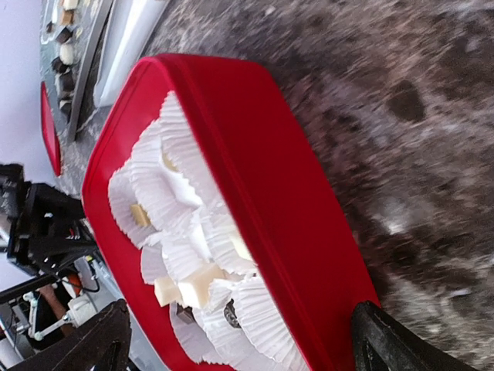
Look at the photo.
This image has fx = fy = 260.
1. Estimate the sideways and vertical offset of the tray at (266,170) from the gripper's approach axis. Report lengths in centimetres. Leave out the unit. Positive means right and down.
[0.9, -5.3]
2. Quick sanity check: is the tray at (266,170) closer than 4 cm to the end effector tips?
No.
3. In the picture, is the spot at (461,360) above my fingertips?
No.
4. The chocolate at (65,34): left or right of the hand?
left
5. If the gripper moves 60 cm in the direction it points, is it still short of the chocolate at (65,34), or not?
No.
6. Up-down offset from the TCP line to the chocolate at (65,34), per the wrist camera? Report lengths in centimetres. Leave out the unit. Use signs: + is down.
-16.1
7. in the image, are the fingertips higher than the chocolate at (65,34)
No.
